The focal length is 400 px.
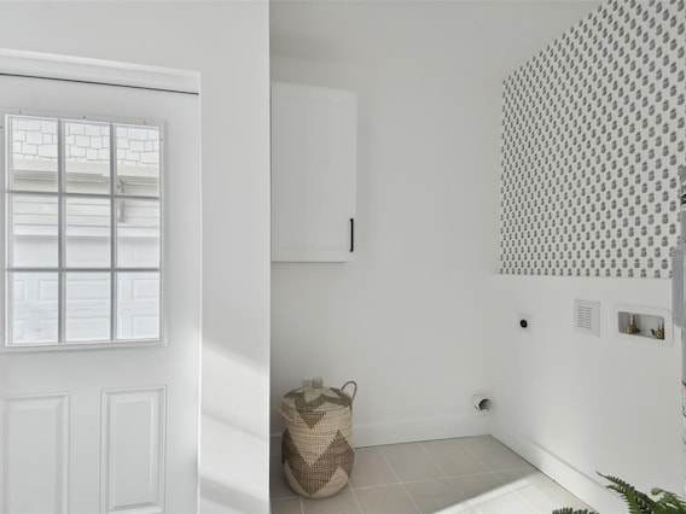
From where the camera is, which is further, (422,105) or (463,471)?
(422,105)

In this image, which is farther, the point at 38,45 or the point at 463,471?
the point at 463,471

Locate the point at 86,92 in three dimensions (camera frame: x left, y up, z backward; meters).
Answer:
(1.08, 0.69, -1.66)

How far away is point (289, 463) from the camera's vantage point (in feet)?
7.24

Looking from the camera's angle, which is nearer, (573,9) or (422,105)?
(573,9)

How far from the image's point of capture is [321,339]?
2.70m

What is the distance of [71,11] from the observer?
153 centimetres

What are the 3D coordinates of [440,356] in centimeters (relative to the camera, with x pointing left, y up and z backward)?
(-70, -72, -295)

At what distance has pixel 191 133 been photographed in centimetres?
178

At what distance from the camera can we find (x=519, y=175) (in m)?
2.84

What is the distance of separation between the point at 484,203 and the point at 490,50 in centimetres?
103

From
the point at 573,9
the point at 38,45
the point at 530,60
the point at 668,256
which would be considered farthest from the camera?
the point at 530,60

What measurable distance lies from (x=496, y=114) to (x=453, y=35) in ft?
2.55

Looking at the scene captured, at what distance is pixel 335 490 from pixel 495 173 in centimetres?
241

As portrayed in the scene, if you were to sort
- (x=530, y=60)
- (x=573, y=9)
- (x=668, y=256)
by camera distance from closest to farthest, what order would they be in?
(x=668, y=256) < (x=573, y=9) < (x=530, y=60)

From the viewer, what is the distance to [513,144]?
291 cm

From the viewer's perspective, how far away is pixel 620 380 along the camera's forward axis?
2025 mm

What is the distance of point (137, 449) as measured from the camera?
175 cm

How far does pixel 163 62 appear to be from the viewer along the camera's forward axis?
1.63 meters

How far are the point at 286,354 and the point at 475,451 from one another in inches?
55.8

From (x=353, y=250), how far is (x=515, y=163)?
1367 millimetres

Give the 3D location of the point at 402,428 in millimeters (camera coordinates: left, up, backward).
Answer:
(-417, -1207, -2849)

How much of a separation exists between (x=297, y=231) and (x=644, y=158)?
5.87 feet
